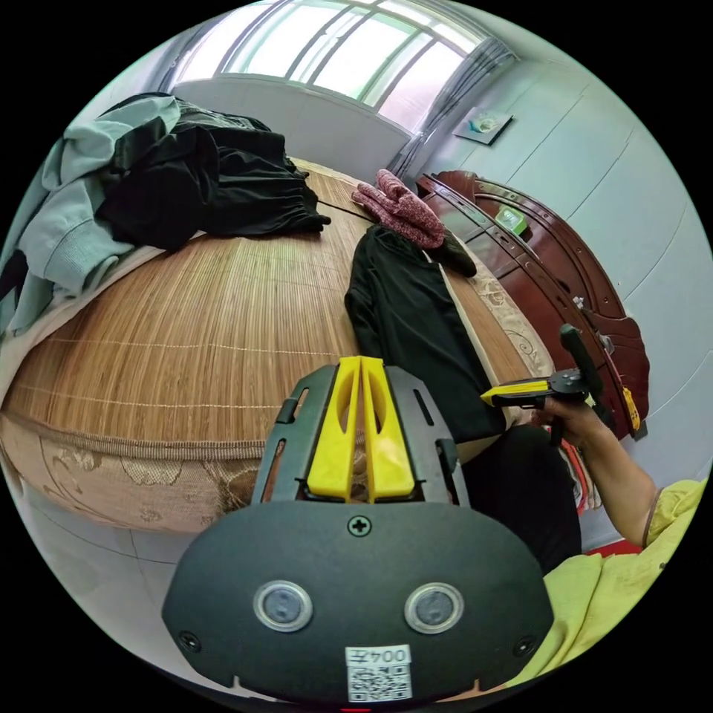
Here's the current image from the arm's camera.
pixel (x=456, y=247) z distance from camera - 1151 mm
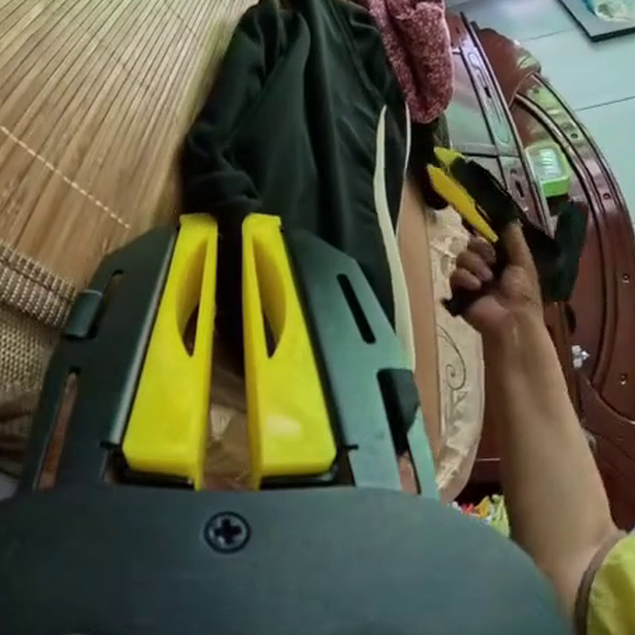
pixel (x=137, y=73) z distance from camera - 196 mm
